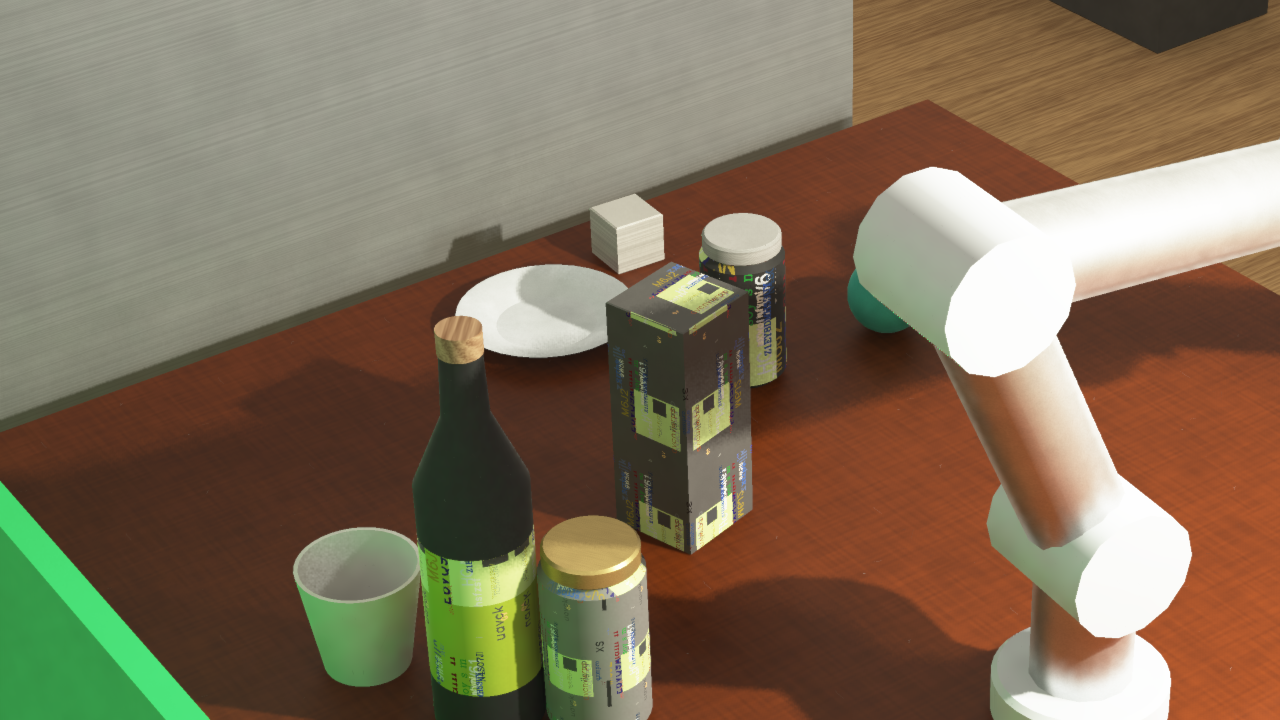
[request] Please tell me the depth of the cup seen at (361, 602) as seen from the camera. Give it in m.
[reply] 1.86 m.
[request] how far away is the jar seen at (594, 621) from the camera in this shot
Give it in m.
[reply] 1.80 m.
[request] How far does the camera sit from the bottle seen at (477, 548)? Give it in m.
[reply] 1.77 m.
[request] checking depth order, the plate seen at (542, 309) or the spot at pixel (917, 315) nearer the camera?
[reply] The spot at pixel (917, 315).
